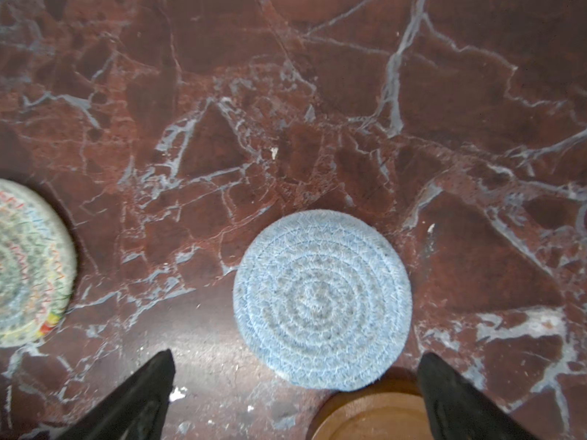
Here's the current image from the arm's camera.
So how far away from us is the spot at pixel (574, 86) in this picture?
From the lens, the spot at pixel (574, 86) is about 13.6 centimeters away.
So how far away from us is the spot at pixel (51, 73) in this picture?
From the lens, the spot at pixel (51, 73) is about 15.3 centimeters away.
So how far away from us is the spot at pixel (197, 106) in this picture?
From the lens, the spot at pixel (197, 106) is about 14.9 centimeters away.
So how far away from us is the spot at pixel (29, 241) in this picture?
From the lens, the spot at pixel (29, 241) is about 15.7 centimeters away.
